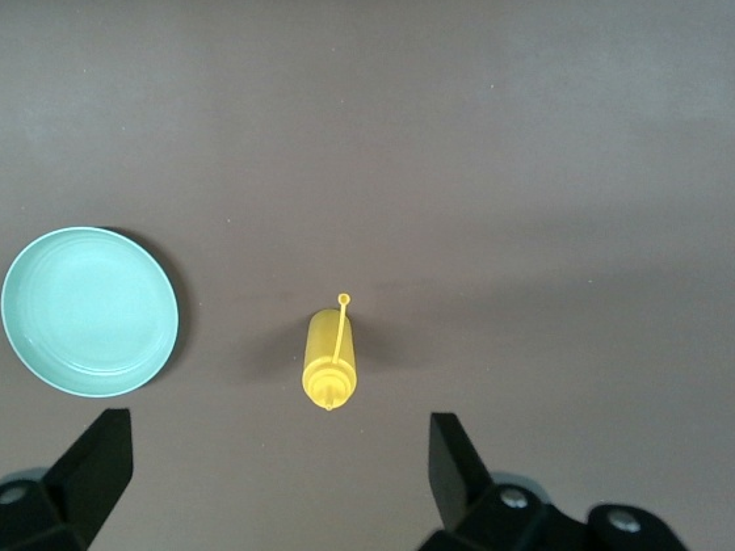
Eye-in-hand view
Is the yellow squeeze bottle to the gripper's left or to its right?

right

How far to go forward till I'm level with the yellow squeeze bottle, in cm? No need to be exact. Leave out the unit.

26

